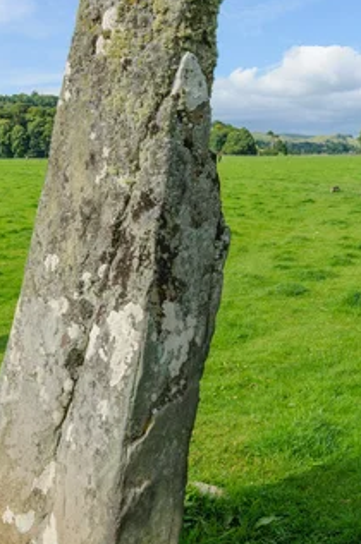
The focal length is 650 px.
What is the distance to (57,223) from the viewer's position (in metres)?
3.97

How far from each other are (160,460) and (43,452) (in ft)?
2.63

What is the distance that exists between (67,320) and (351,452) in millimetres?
4749

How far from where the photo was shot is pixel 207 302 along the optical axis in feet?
12.3

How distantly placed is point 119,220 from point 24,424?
1.47 meters

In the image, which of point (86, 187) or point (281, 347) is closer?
point (86, 187)

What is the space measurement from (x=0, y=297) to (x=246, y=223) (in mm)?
13116

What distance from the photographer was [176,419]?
370cm

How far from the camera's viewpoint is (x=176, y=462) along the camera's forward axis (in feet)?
12.4

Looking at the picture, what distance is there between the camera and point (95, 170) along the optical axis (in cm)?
379

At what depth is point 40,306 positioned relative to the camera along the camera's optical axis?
4.03 m

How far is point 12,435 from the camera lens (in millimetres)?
4137

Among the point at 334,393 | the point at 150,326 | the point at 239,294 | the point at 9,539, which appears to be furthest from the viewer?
the point at 239,294

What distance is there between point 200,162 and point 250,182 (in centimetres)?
3772

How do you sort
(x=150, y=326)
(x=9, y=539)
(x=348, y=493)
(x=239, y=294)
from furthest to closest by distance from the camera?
1. (x=239, y=294)
2. (x=348, y=493)
3. (x=9, y=539)
4. (x=150, y=326)

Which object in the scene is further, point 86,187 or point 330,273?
point 330,273

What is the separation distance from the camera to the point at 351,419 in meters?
8.36

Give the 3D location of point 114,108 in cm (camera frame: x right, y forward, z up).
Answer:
(-38, 371, 93)

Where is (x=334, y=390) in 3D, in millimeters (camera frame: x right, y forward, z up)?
(2174, 9467, -1685)

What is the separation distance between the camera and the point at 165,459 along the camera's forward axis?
369 cm

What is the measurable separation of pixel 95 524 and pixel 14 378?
1.11 metres

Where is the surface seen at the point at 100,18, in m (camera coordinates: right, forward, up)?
(-0.47, 3.82, 1.50)

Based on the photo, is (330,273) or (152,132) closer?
(152,132)
